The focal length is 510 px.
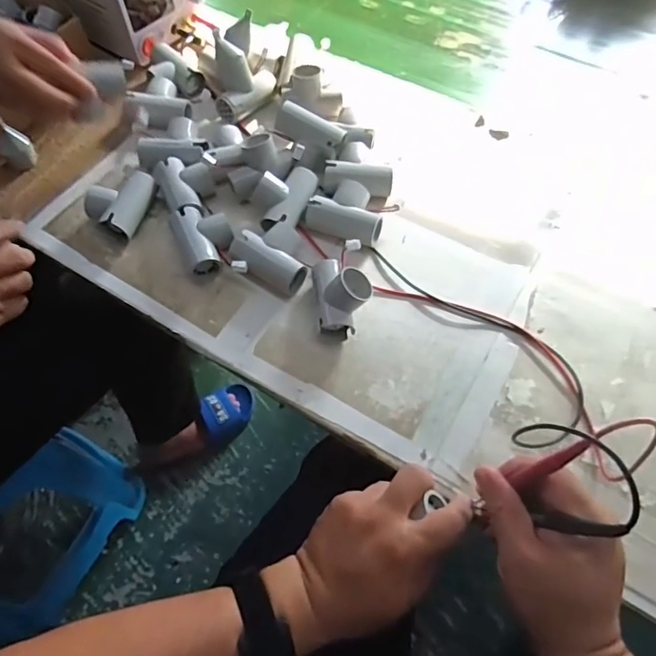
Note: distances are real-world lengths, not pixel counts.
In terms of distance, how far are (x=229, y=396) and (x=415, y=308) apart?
2.624ft

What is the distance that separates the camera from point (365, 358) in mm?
468

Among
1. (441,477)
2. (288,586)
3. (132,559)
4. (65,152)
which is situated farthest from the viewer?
(132,559)

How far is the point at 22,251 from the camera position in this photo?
0.51 meters

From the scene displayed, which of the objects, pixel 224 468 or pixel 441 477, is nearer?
pixel 441 477

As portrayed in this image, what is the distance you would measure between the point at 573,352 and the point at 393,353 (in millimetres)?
167

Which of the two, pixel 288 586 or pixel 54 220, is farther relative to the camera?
pixel 54 220

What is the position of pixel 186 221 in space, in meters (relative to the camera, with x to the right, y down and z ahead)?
(-0.142, -0.107, 0.509)

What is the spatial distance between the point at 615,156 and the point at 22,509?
4.195ft

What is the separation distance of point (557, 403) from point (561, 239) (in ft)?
0.63

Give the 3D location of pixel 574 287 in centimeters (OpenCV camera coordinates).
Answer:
(24.6, -4.0, 50.7)

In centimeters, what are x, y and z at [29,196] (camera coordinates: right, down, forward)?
(-33.4, -14.8, 56.8)

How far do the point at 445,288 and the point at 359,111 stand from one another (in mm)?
255

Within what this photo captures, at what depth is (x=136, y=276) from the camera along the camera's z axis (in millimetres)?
524

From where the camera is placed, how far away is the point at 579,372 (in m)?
0.46

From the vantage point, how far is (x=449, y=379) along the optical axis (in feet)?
1.49

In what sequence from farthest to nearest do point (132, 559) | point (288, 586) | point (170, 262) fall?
point (132, 559)
point (170, 262)
point (288, 586)

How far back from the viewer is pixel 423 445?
0.43 meters

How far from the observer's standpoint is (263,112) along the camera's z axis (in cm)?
64.2

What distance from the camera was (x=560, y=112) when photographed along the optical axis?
0.66m

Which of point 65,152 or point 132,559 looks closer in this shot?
point 65,152

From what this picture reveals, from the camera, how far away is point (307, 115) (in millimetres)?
550

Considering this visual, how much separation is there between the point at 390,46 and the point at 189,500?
963 millimetres
